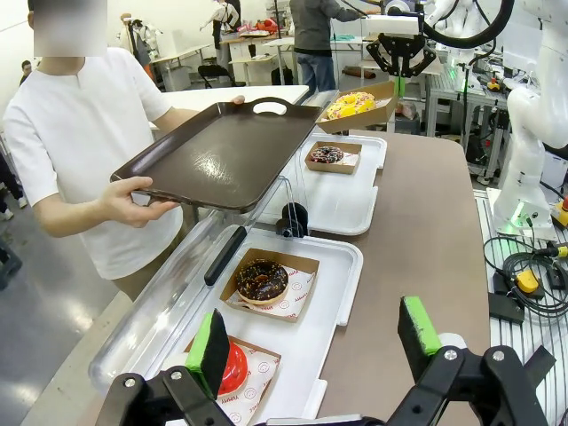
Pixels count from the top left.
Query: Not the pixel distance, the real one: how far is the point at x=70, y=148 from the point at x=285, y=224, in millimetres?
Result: roughly 453 mm
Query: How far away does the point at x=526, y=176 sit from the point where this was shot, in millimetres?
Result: roughly 718 mm
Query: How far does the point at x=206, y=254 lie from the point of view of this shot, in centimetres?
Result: roughly 41.4 cm
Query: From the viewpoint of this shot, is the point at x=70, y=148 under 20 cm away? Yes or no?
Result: no
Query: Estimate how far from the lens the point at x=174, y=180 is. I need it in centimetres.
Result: roughly 52.6 cm
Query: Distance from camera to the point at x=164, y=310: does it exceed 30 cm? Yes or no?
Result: yes
